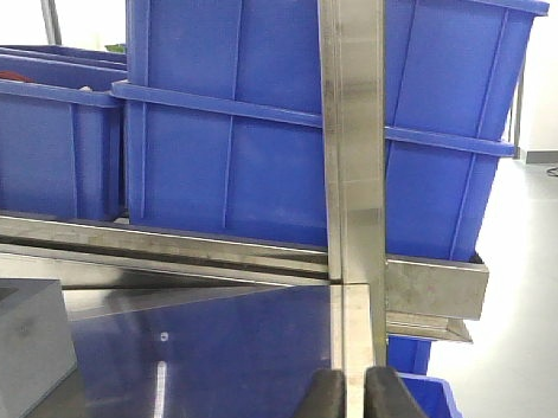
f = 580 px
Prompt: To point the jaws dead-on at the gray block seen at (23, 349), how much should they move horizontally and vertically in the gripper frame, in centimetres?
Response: left 23.6 cm; down 14.4 cm

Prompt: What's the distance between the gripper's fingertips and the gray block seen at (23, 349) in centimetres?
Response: 39.6 cm

